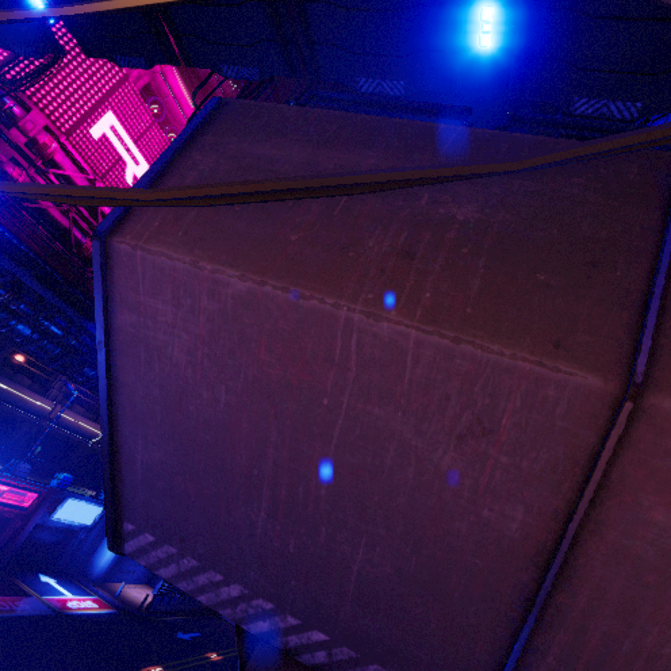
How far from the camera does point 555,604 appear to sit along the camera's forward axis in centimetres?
366

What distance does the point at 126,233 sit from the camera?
541 cm

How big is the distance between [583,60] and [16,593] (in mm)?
31997

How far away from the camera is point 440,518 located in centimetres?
405

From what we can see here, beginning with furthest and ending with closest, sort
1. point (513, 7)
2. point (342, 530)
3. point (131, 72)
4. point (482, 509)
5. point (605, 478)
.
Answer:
1. point (513, 7)
2. point (131, 72)
3. point (342, 530)
4. point (482, 509)
5. point (605, 478)

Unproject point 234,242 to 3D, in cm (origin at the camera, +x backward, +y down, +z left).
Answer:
(-491, -99, 108)

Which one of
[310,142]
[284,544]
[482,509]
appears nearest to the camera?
[482,509]

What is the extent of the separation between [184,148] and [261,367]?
10.9 feet

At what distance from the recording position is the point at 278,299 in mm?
4447

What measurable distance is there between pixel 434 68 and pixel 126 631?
30359 millimetres

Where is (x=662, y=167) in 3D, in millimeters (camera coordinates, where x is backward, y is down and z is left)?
(-4170, -1622, -3182)

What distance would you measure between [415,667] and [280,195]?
5.31m

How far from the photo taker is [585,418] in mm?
3280

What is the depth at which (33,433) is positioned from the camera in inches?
1218

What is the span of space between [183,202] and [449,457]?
3.20 metres

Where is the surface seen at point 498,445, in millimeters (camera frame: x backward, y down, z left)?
(-3649, 976, -1439)

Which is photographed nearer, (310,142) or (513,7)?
(310,142)

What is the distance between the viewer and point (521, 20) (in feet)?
29.1

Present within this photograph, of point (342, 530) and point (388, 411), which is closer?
point (388, 411)

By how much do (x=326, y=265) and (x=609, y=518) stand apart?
340 centimetres

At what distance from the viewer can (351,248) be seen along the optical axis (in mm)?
4498

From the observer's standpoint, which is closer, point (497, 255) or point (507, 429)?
point (507, 429)

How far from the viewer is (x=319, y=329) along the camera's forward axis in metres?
4.28
